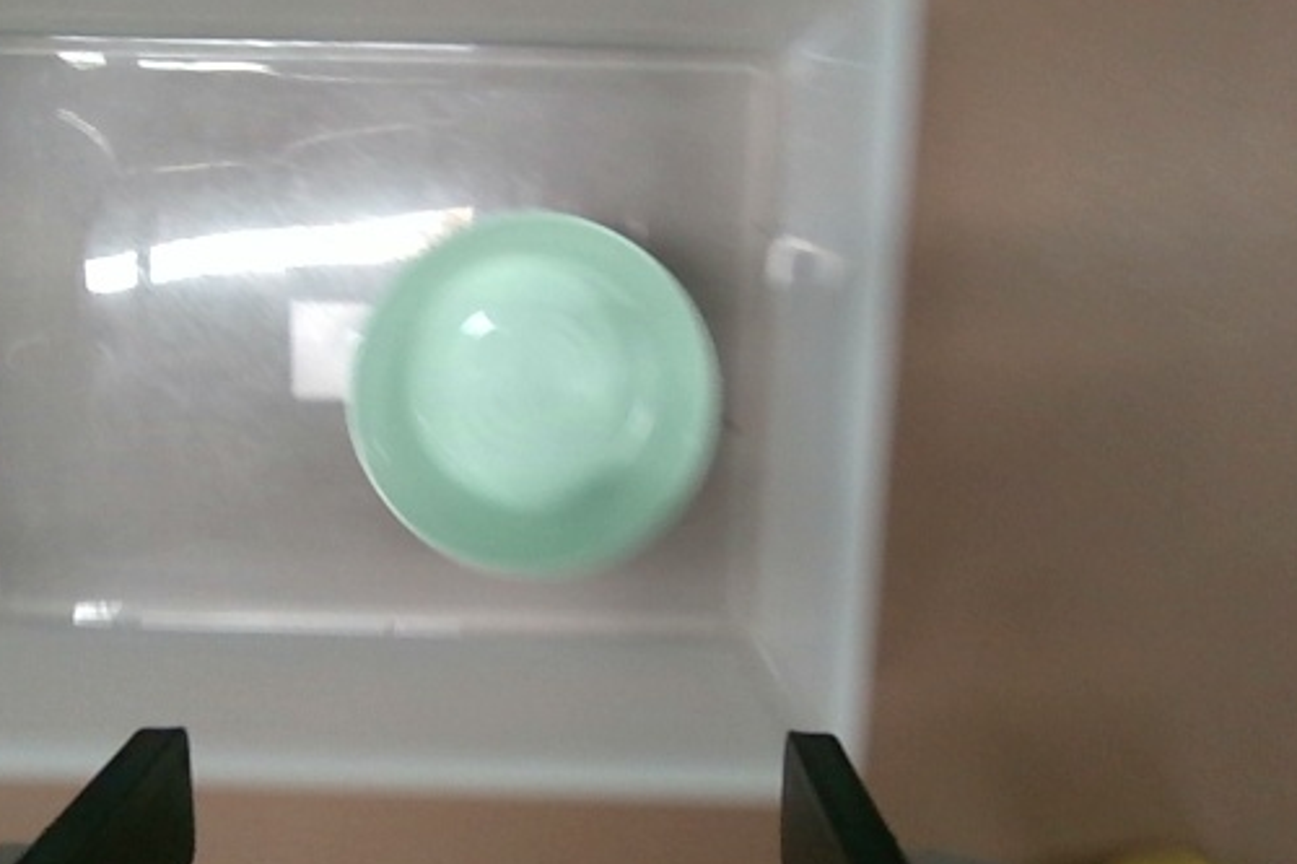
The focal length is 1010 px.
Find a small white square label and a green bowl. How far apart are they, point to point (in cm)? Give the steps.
Small white square label: at (328, 343), depth ≈ 37.1 cm
Green bowl: at (540, 393), depth ≈ 37.4 cm
Difference in the image plane ≈ 8.0 cm
Depth difference = 37.4 - 37.1 = 0.3 cm
Distance = √(difference in the image plane² + depth difference²) = √(8.0² + 0.3²) = 8.0 cm
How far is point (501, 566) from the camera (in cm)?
37.1
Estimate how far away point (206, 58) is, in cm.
35.4
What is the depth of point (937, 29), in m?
0.356
